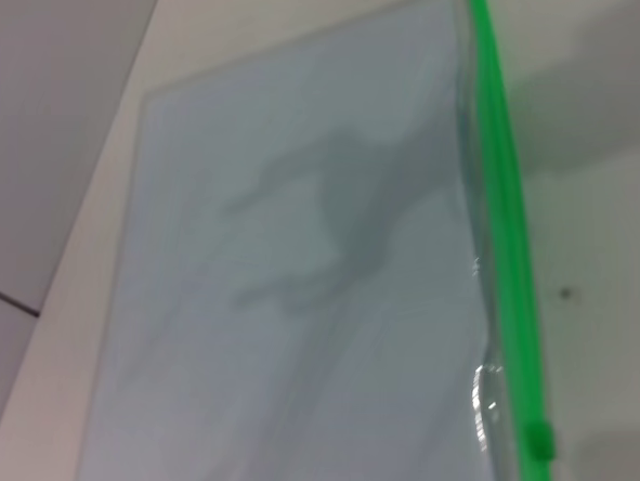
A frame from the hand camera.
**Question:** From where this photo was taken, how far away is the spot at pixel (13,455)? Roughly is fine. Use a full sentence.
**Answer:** Along the camera's viewing axis, the spot at pixel (13,455) is 360 millimeters out.

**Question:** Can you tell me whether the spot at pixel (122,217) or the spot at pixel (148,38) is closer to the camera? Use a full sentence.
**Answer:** Comparing how far the spot at pixel (122,217) and the spot at pixel (148,38) are from the camera, the nearer is the spot at pixel (122,217).

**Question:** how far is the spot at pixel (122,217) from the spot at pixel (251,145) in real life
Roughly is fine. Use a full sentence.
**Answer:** Measured point to point, the spot at pixel (251,145) and the spot at pixel (122,217) are 96 millimeters apart.

